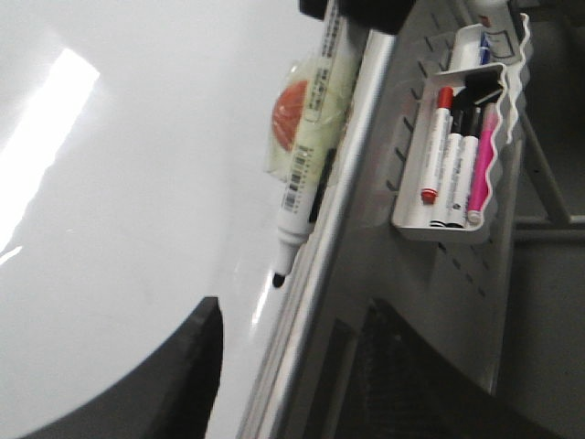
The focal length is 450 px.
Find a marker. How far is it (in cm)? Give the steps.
Location: (330, 89)
Endpoints: (282, 284), (347, 20)
Apparent size = √((347 − 282)² + (284 − 20)²) = 272 px
True size ≈ 9.5 cm
Distance = focal length × true size / apparent size = 450 × 9.5 / 272 = 15.7 cm
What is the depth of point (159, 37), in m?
0.317
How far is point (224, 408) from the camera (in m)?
0.240
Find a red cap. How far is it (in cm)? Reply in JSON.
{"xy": [445, 93], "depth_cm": 50.0}
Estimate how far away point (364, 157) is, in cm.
31.0
